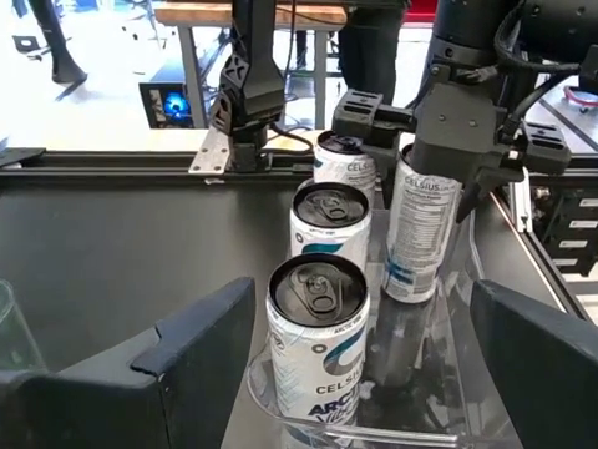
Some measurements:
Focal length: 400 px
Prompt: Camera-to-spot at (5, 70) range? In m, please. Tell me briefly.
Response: Roughly 3.446 m.

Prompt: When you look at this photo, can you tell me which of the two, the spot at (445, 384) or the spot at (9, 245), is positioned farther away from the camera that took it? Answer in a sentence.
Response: The spot at (9, 245) sits farther back.

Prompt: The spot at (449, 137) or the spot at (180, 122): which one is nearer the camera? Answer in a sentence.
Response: The spot at (449, 137) is in front.

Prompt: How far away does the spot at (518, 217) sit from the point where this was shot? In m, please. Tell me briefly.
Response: Somewhere near 0.502 m.

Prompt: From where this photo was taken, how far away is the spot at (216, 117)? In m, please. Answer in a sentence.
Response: The camera is 0.570 m from the spot at (216, 117).

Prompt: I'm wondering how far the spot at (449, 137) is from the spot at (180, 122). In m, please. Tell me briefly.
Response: roughly 2.011 m

